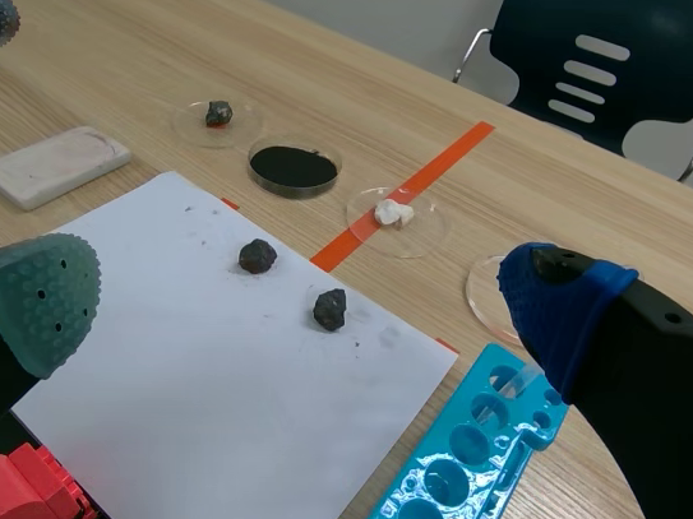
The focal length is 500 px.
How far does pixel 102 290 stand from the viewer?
35.4 cm

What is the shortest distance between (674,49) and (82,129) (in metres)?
1.054

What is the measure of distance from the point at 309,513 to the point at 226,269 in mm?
186

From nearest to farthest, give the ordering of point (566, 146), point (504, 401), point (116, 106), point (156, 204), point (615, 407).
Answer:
point (615, 407) < point (504, 401) < point (156, 204) < point (116, 106) < point (566, 146)

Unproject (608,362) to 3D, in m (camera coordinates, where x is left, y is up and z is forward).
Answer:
(-0.045, -0.018, 0.086)

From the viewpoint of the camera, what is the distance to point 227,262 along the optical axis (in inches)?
15.33

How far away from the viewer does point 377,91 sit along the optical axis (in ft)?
2.029

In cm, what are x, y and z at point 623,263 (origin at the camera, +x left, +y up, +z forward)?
(-25.3, -0.3, 45.3)

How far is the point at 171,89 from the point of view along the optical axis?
559mm

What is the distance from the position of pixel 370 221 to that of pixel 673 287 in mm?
275

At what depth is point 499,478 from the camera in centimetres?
22.7

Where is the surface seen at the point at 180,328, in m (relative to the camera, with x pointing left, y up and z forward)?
(0.113, -0.047, 0.342)

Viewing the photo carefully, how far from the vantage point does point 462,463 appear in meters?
0.227

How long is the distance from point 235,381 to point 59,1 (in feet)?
2.168

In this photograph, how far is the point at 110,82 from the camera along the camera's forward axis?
552mm

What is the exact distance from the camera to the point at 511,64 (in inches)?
44.82

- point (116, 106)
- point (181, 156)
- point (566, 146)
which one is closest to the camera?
point (181, 156)

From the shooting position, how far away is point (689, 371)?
69 mm

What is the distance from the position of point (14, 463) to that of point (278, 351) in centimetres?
15.6

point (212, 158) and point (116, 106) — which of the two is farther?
point (116, 106)

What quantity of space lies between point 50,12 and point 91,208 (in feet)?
1.398

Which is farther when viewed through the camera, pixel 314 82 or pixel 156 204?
pixel 314 82

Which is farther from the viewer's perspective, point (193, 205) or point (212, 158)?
point (212, 158)
